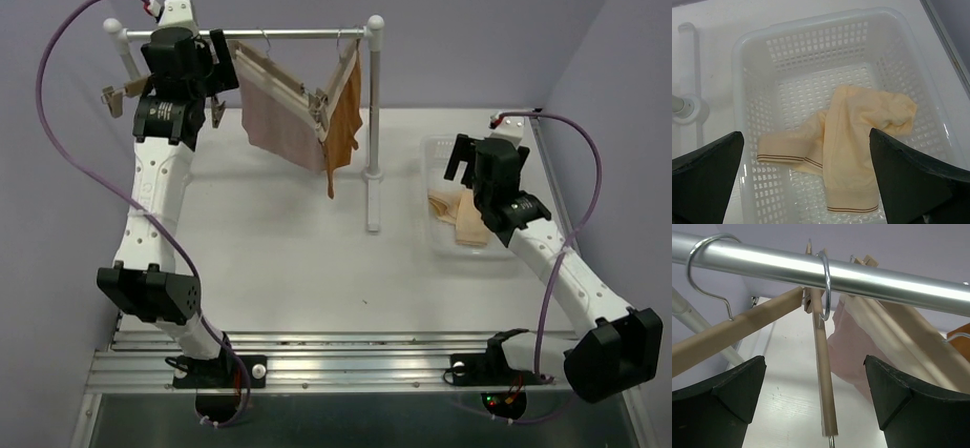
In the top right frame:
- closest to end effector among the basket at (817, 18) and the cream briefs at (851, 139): The cream briefs.
